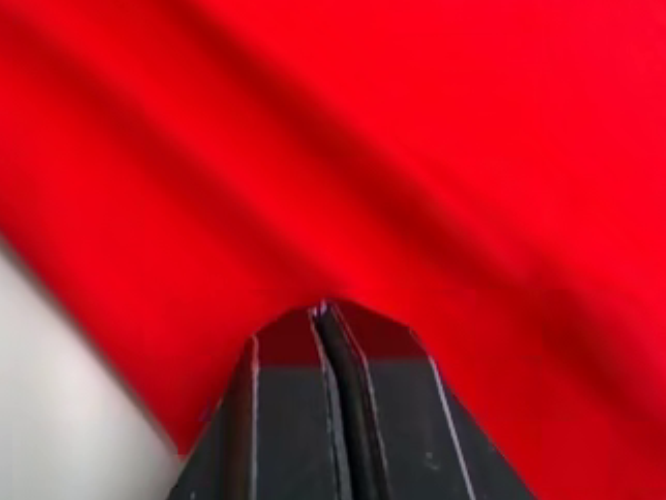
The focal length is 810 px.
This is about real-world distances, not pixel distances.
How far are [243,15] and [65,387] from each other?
5.8cm

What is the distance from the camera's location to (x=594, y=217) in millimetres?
108

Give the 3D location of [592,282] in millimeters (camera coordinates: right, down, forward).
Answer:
(32, 4, 101)

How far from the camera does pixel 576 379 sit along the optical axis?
9.8 centimetres

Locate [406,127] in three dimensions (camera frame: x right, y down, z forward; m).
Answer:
(0.010, -0.017, 0.111)

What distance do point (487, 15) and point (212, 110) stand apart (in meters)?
0.05

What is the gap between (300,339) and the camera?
8.0cm

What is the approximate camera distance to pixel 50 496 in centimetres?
9.4

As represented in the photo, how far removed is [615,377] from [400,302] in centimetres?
2.6

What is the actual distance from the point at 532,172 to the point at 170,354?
0.176 ft

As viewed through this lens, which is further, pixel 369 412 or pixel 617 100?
pixel 617 100

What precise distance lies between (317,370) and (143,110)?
0.170 ft

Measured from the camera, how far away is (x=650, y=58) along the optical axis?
0.425 feet

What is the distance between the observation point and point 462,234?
104 mm

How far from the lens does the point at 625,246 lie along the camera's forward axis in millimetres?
107

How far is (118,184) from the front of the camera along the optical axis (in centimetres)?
10.4

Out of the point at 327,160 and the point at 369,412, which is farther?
the point at 327,160

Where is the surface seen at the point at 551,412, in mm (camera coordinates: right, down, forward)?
(25, 19, 97)

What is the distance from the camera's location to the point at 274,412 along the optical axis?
69 millimetres

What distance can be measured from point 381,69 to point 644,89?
41 millimetres
